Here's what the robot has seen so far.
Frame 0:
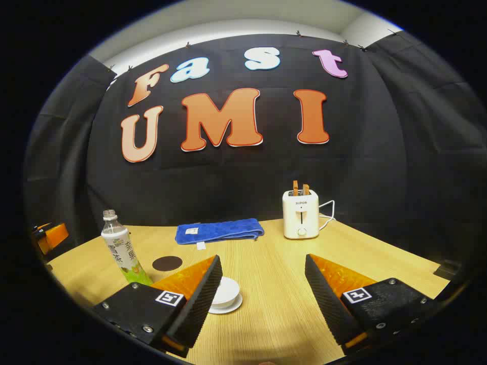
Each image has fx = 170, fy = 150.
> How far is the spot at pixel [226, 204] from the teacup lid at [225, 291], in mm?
546 mm
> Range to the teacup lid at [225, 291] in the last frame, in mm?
202 mm
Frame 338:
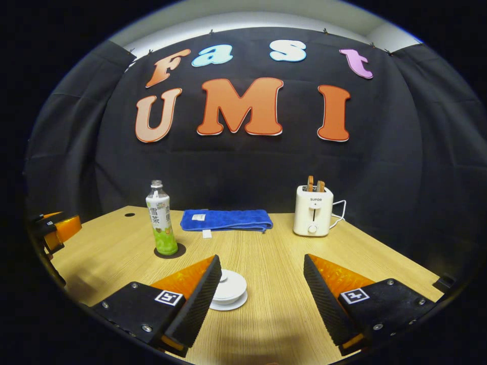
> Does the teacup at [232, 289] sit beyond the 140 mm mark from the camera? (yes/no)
yes
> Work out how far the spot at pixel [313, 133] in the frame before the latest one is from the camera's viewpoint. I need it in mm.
689 mm
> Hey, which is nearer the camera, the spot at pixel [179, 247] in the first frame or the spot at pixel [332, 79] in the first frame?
the spot at pixel [179, 247] in the first frame
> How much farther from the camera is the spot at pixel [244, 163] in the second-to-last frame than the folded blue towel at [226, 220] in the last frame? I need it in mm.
113 mm
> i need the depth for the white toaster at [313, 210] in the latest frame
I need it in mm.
474 mm
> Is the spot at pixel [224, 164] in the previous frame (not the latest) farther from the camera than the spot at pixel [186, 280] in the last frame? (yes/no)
yes
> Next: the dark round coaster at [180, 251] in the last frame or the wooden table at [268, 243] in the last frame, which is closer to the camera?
the dark round coaster
